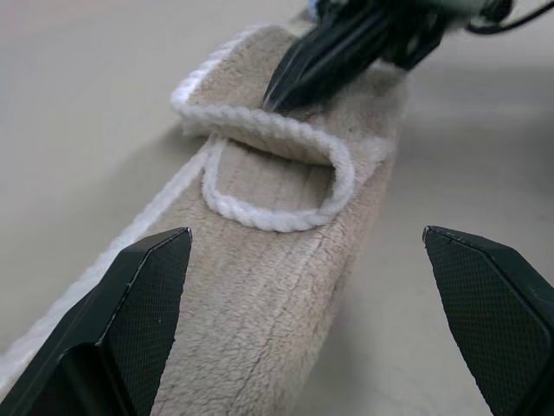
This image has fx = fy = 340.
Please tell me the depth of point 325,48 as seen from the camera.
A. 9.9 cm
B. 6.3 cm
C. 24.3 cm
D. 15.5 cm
D. 15.5 cm

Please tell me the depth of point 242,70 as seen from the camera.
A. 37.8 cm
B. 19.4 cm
B. 19.4 cm

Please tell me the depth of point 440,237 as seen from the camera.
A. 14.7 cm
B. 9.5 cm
B. 9.5 cm

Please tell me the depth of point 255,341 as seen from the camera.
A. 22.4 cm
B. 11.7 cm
B. 11.7 cm

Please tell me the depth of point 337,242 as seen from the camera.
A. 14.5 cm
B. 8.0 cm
A. 14.5 cm

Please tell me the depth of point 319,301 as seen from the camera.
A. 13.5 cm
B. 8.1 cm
A. 13.5 cm

